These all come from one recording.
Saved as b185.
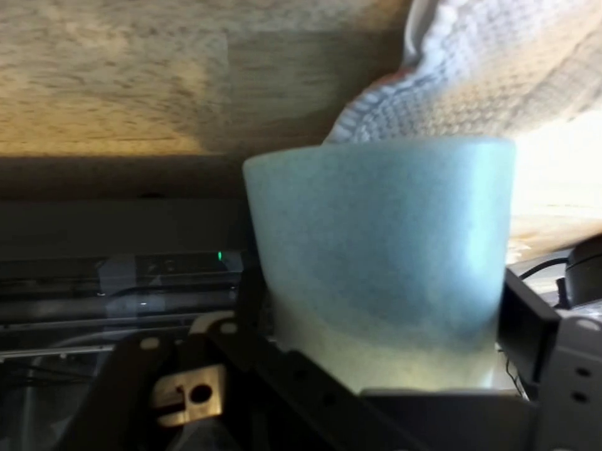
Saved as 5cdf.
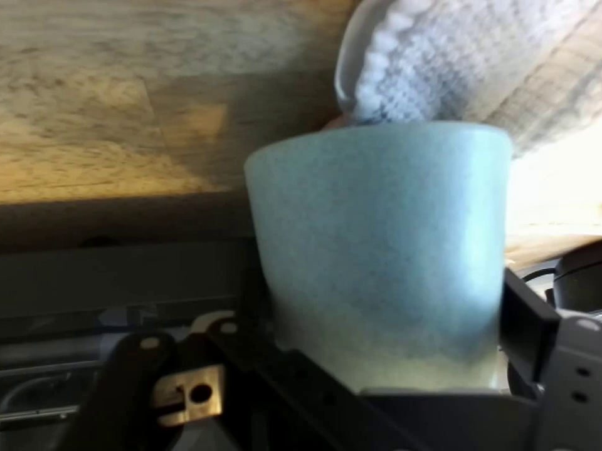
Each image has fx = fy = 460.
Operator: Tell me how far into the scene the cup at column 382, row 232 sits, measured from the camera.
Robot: about 11.7 centimeters
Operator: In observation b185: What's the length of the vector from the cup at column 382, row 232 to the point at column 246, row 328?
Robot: about 4.2 centimeters
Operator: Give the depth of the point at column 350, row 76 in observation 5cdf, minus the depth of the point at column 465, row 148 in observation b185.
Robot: 2.2 centimeters
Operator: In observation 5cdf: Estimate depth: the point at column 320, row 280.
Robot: about 12.6 centimeters
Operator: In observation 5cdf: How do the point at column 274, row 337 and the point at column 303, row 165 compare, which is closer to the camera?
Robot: the point at column 303, row 165
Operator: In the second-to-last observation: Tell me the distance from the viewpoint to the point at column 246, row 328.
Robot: about 11.7 centimeters
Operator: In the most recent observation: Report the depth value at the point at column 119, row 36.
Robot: about 11.5 centimeters
